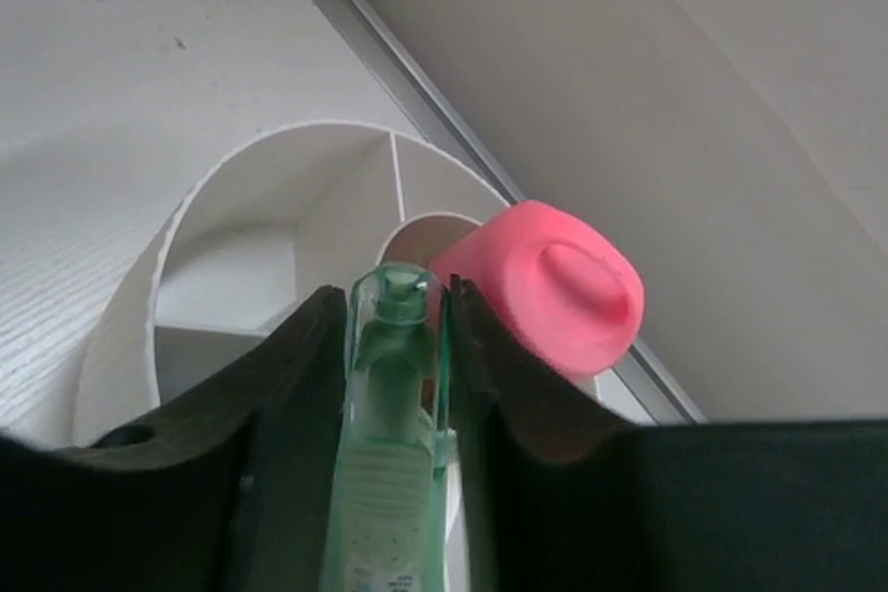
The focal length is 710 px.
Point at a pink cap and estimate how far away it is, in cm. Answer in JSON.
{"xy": [554, 290], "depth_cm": 15.1}
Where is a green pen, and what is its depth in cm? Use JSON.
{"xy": [389, 488], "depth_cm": 12.5}
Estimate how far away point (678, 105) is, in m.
0.39
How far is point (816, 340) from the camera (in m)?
0.41
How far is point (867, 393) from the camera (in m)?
0.41
